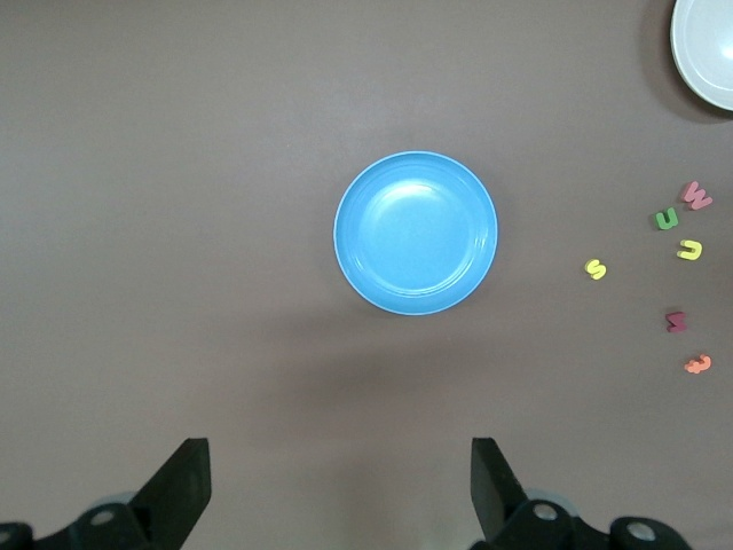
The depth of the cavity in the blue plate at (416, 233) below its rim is 2.1 cm.
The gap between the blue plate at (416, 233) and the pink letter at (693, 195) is 23.3 cm.
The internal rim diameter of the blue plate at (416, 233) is 18.7 cm.
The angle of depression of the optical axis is 81°.
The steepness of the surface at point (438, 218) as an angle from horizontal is 2°.
